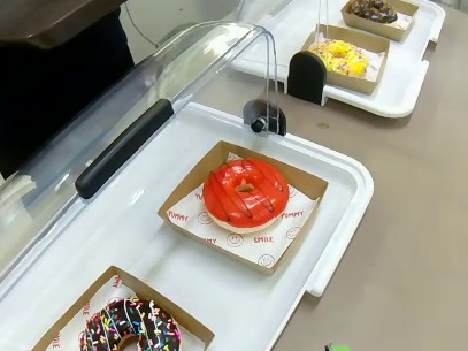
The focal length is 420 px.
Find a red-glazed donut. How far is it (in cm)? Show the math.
Pixel: (244, 192)
Edge pixels: (213, 217), (278, 171)
Apparent span = √((278 - 213)² + (217 - 171)²) = 80 px
True span ≈ 9.0 cm
Depth = focal length · true span / apparent span = 420 · 9.0 / 80 = 47.2 cm
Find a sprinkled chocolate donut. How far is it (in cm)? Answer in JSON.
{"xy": [127, 319], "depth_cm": 37.0}
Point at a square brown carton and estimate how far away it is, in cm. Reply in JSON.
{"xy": [145, 292], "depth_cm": 40.0}
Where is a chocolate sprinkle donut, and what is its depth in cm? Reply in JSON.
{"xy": [369, 8], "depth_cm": 66.3}
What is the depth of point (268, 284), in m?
0.412
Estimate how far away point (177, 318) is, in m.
0.386
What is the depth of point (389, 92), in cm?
55.6
